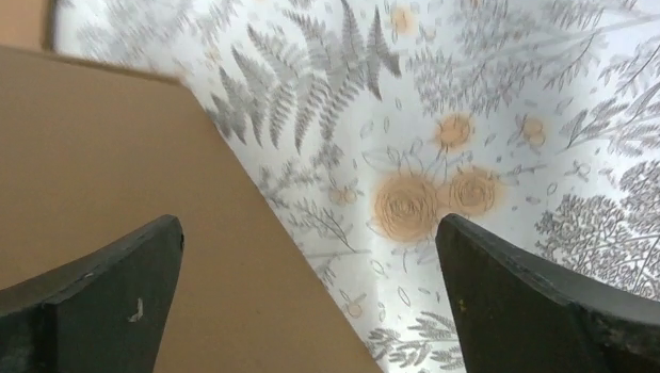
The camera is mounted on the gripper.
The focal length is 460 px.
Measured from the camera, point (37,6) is 38.2 centimetres away.
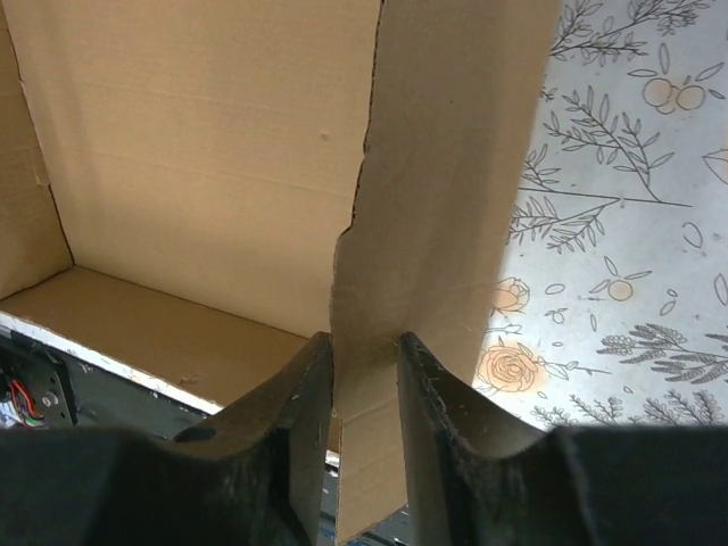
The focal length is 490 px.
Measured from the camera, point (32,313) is 29.5 centimetres away.
